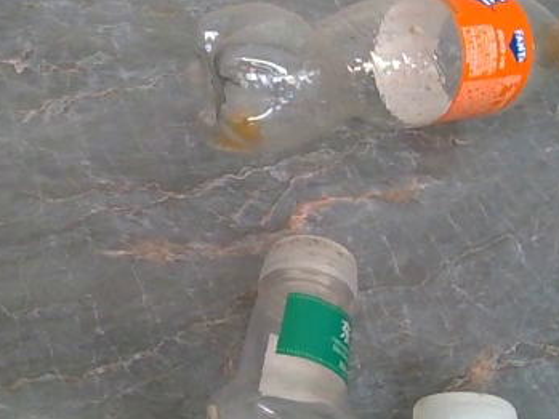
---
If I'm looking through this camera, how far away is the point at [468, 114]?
I'd estimate 355 millimeters.

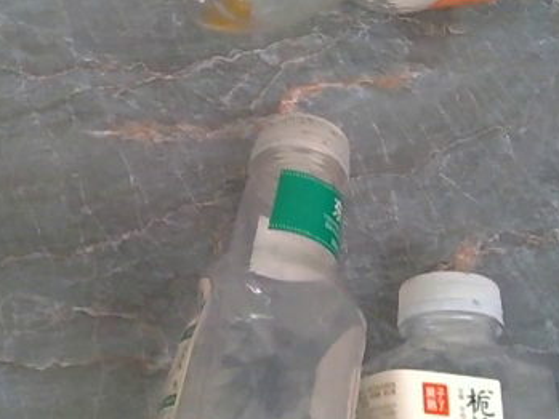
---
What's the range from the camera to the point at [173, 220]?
Roughly 265 millimeters.

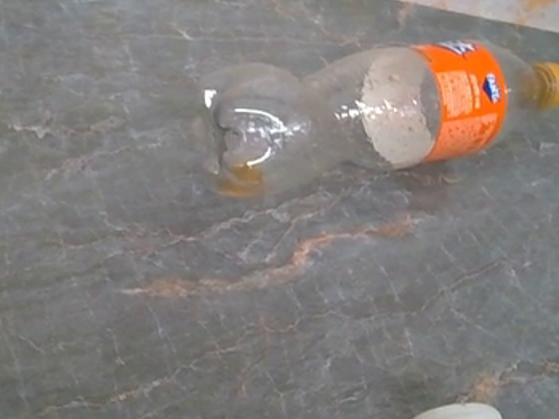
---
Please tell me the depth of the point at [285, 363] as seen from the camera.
About 299 millimeters from the camera.

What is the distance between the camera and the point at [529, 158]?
The camera is 447 millimeters from the point at [529, 158].

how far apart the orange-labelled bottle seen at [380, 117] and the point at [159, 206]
The distance is about 127 millimeters.

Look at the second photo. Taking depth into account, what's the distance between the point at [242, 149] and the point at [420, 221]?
Roughly 93 millimeters.

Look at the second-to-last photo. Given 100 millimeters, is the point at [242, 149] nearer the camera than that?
no

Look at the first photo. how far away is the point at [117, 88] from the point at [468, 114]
189 millimeters

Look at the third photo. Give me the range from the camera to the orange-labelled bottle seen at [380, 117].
It's roughly 344 millimeters from the lens.

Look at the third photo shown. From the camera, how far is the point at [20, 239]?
That's 302 millimeters.

